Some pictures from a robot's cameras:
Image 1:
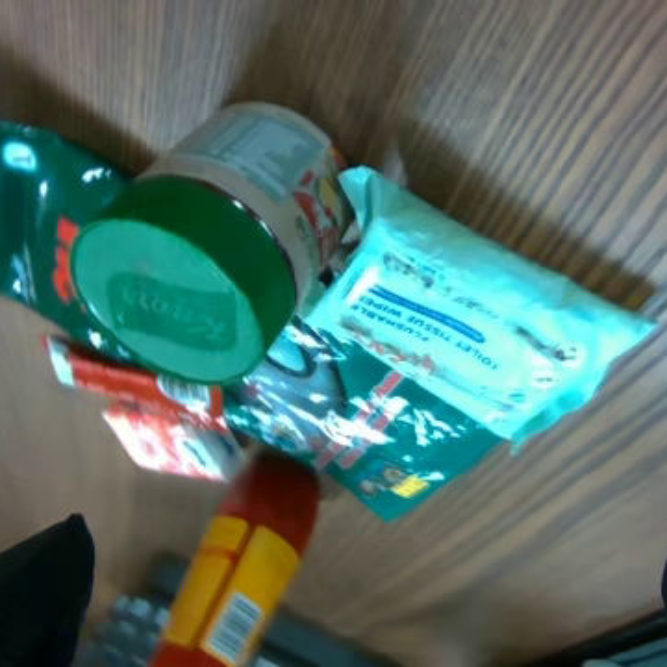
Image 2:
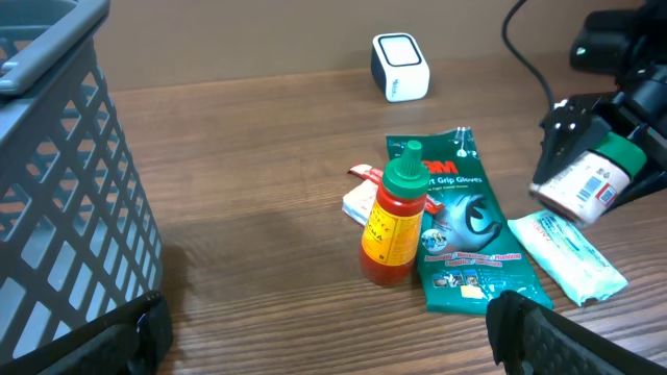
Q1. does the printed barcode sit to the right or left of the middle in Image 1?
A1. Left

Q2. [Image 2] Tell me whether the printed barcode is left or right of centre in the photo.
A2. Right

